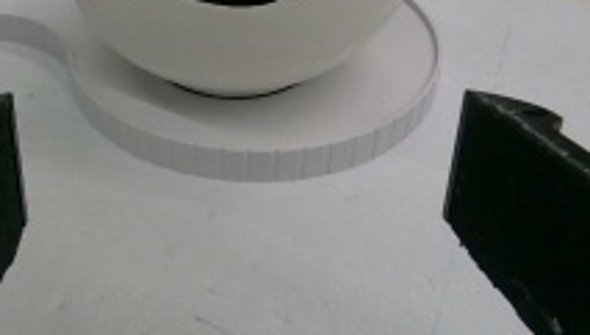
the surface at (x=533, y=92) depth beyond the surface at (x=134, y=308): 101 mm
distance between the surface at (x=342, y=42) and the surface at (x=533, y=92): 112 mm
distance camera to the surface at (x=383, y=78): 257 mm
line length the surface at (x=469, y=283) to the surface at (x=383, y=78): 94 mm
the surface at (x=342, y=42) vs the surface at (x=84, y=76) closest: the surface at (x=342, y=42)
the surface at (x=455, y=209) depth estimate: 121 mm
